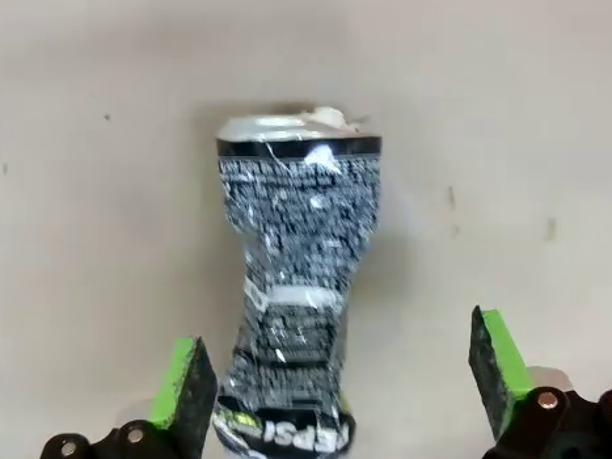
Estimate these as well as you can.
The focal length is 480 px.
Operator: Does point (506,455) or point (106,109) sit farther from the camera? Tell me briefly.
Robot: point (106,109)
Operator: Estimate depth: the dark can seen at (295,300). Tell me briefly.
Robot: Looks like 6.2 inches.
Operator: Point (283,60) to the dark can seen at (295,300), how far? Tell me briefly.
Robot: About 3.7 inches apart.
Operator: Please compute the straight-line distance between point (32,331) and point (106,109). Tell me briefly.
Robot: Somewhere around 4.3 inches.
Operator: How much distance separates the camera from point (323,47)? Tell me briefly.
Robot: 7.2 inches, roughly.
